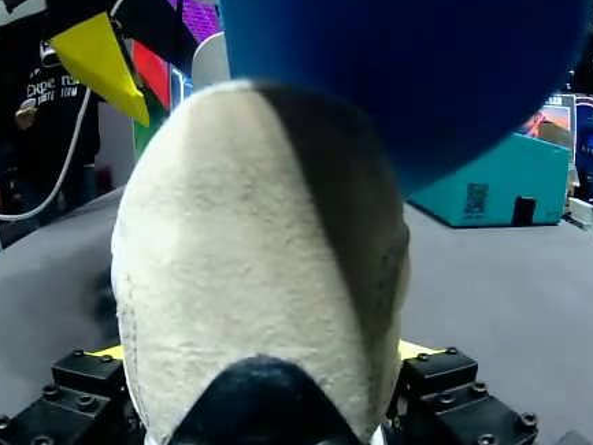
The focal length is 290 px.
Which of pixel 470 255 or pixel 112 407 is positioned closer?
pixel 112 407

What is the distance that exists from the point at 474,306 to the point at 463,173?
211mm

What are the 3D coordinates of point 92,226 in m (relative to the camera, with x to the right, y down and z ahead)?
(-0.285, 0.003, 0.336)

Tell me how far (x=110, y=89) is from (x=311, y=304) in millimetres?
85

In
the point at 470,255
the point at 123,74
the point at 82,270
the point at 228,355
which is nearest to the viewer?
the point at 228,355

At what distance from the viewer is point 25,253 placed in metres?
0.237

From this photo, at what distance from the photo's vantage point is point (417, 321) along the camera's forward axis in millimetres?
172

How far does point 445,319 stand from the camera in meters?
0.170

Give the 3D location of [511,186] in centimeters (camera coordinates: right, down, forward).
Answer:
(32.0, -5.5, 34.0)

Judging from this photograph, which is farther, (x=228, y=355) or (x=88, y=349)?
(x=88, y=349)

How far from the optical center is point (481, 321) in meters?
0.165

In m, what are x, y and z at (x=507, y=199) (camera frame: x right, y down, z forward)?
(0.314, -0.037, 0.346)

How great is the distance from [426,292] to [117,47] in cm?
23.7

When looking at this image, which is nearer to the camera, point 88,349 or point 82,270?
point 88,349

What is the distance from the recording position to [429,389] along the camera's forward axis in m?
0.065

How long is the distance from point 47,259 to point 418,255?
15.58 inches

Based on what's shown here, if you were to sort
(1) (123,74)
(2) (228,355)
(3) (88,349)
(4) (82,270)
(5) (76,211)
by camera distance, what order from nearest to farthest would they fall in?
(2) (228,355) < (1) (123,74) < (3) (88,349) < (4) (82,270) < (5) (76,211)

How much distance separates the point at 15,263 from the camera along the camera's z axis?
21.0 cm

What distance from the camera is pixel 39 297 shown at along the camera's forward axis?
162 mm

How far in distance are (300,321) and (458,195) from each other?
0.368 metres

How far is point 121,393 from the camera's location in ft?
0.195

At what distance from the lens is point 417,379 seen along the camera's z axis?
2.68 inches
